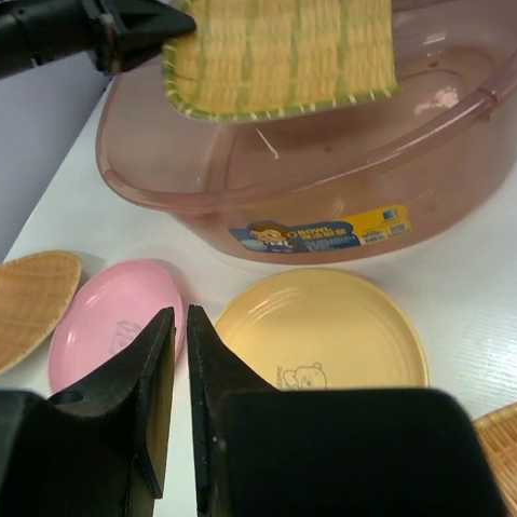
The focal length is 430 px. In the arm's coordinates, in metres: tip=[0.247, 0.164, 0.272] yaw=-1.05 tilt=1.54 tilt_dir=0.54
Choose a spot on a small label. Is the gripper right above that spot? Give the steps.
Small label: pixel (382, 225)
Going straight down, the gripper lands at: (364, 457)
Gap right in the image ≈ 0.067 m
Gap up in the image ≈ 0.144 m
Image right, in the arm's axes = (cos(yaw), sin(yaw)) = (cos(-1.05), sin(-1.05)) = (0.498, -0.867)
Image up, in the arm's axes = (-sin(yaw), cos(yaw)) = (0.867, 0.498)
Move = gap right * image right + gap up * image up = 0.067 * (0.498, -0.867) + 0.144 * (0.867, 0.498) = (0.158, 0.014) m
Goal = tip + move = (0.247, 0.164) + (0.158, 0.014) = (0.405, 0.178) m
Length of the move = sqrt(0.158^2 + 0.014^2) = 0.159 m
Lined up (within 0.02 m)? 0.159 >= 0.02, so no
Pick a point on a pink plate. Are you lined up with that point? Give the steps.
Pink plate: pixel (116, 303)
Going straight down, the gripper lands at: (364, 457)
Gap right in the image ≈ -0.253 m
Gap up in the image ≈ 0.208 m
Image right, in the arm's axes = (cos(yaw), sin(yaw)) = (cos(-1.05), sin(-1.05)) = (0.498, -0.867)
Image up, in the arm's axes = (-sin(yaw), cos(yaw)) = (0.867, 0.498)
Move = gap right * image right + gap up * image up = -0.253 * (0.498, -0.867) + 0.208 * (0.867, 0.498) = (0.054, 0.323) m
Goal = tip + move = (0.247, 0.164) + (0.054, 0.323) = (0.301, 0.487) m
Length of the move = sqrt(0.054^2 + 0.323^2) = 0.327 m
Lined up (within 0.02 m)? 0.327 >= 0.02, so no
